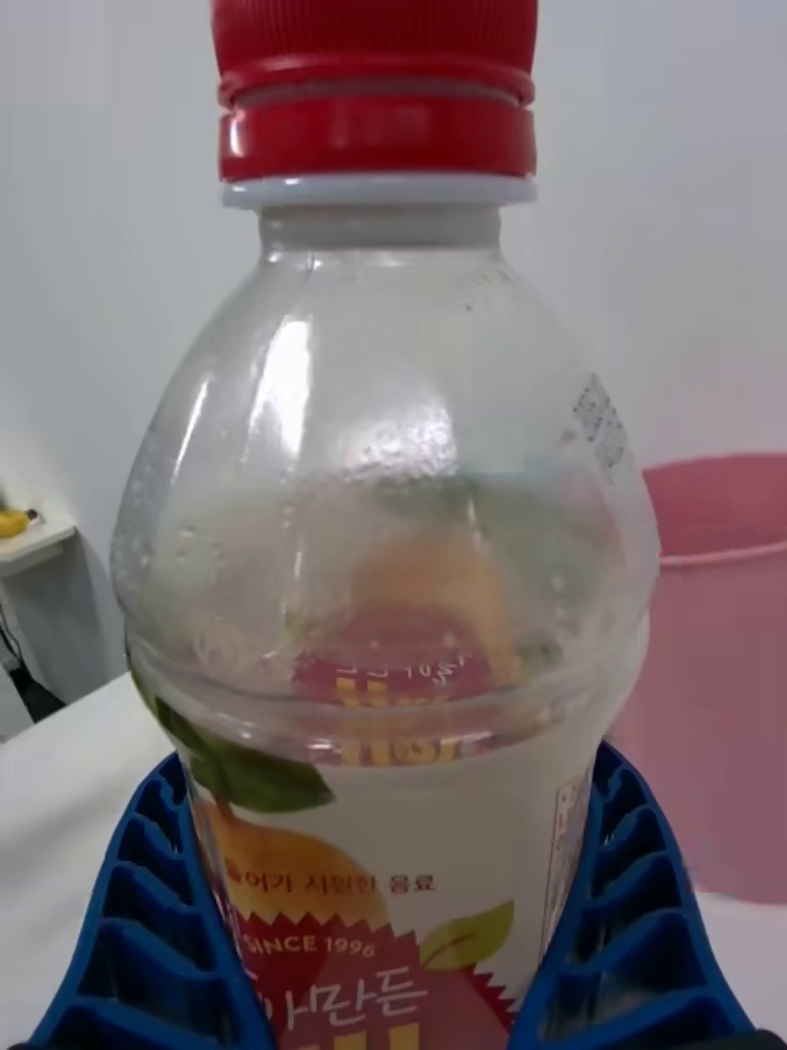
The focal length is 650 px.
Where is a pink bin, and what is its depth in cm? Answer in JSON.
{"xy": [709, 712], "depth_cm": 33.6}
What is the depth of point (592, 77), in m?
0.40
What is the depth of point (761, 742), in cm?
33.1
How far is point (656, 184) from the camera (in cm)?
39.8
